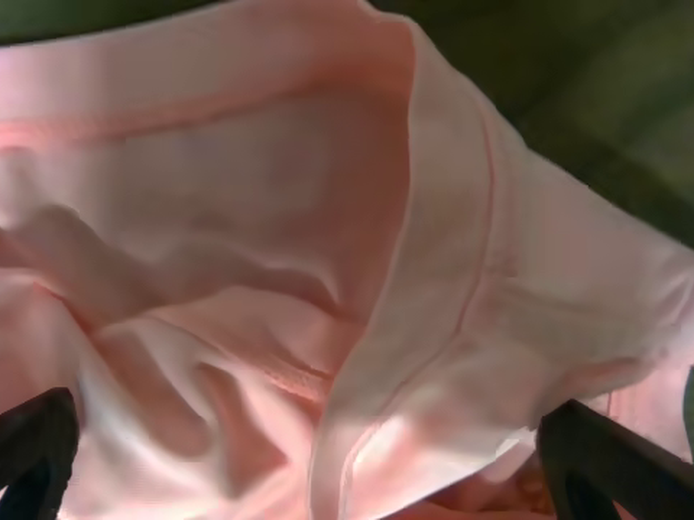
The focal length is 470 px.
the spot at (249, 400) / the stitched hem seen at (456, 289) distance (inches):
2.0
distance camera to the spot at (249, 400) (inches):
4.0
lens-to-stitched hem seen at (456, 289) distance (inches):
3.6
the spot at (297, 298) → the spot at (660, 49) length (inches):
4.0
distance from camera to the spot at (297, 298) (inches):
4.5
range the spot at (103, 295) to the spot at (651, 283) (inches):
4.6
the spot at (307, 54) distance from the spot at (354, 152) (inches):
1.0
